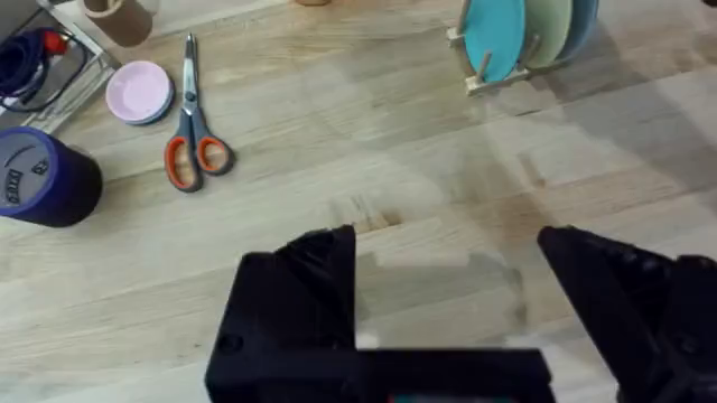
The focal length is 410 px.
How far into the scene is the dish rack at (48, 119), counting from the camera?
503 mm
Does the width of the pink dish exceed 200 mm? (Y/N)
N
